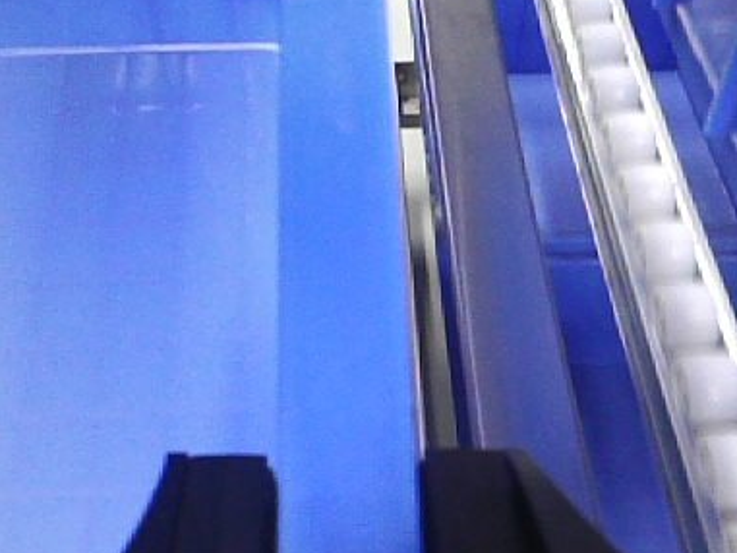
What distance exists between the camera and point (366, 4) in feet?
0.572

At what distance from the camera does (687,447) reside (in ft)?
1.206

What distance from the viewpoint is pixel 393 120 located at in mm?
156

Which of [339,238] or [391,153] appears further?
[391,153]

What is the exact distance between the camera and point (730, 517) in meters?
0.348

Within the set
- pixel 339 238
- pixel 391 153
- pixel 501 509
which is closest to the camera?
pixel 501 509

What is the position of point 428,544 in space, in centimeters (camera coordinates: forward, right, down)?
(9.9, 0.6, 2.7)

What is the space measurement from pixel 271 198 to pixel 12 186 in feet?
0.271

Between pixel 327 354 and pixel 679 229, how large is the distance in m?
0.355

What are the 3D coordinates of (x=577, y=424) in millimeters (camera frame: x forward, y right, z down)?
(312, 67, 48)

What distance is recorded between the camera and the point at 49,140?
309 millimetres

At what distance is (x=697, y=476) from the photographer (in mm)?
360

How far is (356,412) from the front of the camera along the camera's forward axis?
110mm

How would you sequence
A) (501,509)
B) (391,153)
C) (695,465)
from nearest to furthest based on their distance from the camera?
(501,509)
(391,153)
(695,465)

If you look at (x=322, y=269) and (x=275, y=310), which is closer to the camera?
(x=322, y=269)

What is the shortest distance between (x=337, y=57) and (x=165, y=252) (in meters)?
0.154

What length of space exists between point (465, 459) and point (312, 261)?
0.030 m

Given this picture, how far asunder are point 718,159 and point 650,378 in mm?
124

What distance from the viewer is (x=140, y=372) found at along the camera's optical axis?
275 mm

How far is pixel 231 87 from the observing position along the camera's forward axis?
32.6cm

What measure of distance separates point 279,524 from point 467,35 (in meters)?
0.318

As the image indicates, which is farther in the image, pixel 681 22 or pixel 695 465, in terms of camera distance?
pixel 681 22

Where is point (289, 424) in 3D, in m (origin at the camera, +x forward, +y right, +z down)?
(0.117, -0.010, 0.018)
